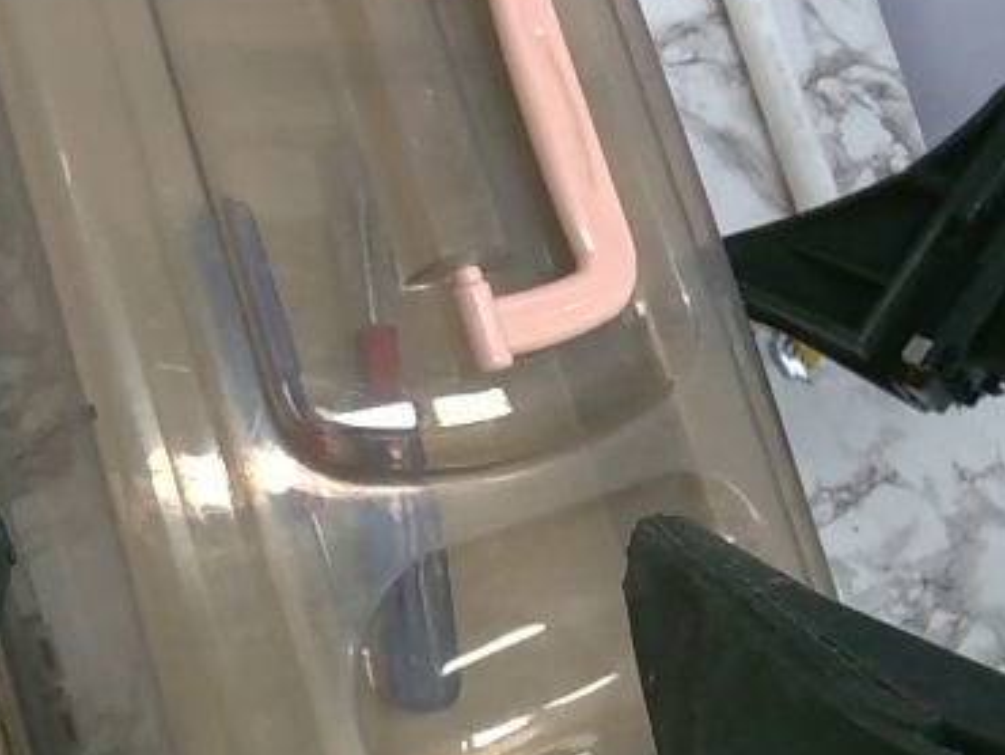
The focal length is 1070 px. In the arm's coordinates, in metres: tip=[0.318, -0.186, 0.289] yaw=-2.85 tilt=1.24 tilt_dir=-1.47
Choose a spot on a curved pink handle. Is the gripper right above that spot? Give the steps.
Curved pink handle: at (517, 324)
Going straight down, the gripper lands at: (167, 596)
Error right in the picture ≈ 0.079 m
Error up in the picture ≈ 0.068 m
Picture right, in the arm's axes = (cos(yaw), sin(yaw)) = (cos(-2.85), sin(-2.85)) = (-0.958, -0.287)
Picture up, in the arm's axes = (-sin(yaw), cos(yaw)) = (0.287, -0.958)
Move = error right × picture right + error up × picture up = 0.079 × (-0.958, -0.287) + 0.068 × (0.287, -0.958) = (-0.056, -0.088) m
New position = tip + move = (0.318, -0.186) + (-0.056, -0.088) = (0.262, -0.274) m
Length of the move = √((-0.056)² + (-0.088)²) = 0.104 m
Lined up (within 0.02 m)? 0.104 ≥ 0.02, so no
